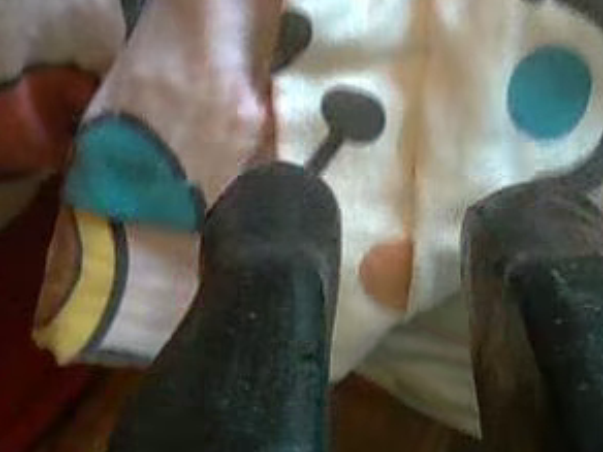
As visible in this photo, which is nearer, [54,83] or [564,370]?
[564,370]

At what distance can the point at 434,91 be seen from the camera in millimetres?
238

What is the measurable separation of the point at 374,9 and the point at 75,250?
0.381ft

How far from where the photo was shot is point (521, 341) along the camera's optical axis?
0.227 feet

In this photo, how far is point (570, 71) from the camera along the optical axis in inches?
9.20

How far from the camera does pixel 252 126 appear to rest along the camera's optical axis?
246 mm

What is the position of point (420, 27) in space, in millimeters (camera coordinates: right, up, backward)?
(35, 58, -240)

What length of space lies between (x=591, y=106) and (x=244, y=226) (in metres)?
0.18

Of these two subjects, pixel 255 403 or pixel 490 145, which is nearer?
pixel 255 403

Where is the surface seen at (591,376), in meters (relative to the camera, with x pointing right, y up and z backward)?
(0.021, -0.011, -0.062)

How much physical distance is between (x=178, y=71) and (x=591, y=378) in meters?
0.20

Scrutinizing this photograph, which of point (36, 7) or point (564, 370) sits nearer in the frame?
point (564, 370)

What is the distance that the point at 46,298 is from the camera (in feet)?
0.88

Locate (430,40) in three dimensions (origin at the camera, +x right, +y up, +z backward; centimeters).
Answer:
(3.7, 5.4, -23.9)

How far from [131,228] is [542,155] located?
0.407 ft

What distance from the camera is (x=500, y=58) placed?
0.770 ft

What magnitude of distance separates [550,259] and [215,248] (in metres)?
0.03

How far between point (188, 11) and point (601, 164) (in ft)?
0.42

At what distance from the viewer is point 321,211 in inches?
3.71

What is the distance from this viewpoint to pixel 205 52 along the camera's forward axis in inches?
9.66

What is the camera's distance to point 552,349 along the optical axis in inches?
2.55
